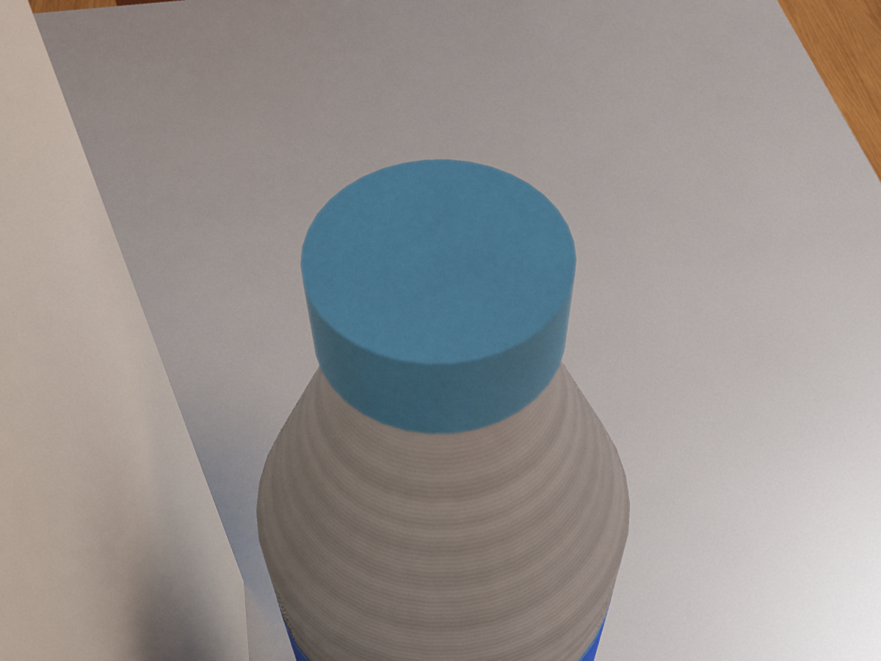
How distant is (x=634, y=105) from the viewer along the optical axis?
15.50 inches

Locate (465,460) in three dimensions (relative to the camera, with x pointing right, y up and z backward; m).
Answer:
(0.003, -0.015, -0.122)

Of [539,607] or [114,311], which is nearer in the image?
[539,607]

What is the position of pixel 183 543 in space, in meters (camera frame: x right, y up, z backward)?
(-0.048, -0.039, -0.194)

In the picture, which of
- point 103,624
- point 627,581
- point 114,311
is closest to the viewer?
point 103,624

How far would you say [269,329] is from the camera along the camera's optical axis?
12.95 inches

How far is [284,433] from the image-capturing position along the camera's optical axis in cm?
14.8

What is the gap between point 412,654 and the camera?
136 mm

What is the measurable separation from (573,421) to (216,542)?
0.129 metres

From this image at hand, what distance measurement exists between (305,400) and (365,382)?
0.030 meters

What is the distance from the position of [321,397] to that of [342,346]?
0.077 ft

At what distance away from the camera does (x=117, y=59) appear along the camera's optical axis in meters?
0.415

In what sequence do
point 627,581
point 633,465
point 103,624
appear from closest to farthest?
point 103,624
point 627,581
point 633,465

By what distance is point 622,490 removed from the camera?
15.1 cm

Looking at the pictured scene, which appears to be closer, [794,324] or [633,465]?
[633,465]

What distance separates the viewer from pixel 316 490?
13.3 cm

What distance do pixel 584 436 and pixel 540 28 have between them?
0.318 m

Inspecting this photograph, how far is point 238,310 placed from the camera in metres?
0.334

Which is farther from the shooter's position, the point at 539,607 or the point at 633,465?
the point at 633,465

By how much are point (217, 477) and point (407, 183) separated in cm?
19.4

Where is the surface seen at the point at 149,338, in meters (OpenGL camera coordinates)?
(-0.053, -0.001, -0.190)

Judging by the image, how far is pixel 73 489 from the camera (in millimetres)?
123

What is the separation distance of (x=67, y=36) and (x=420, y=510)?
14.30 inches
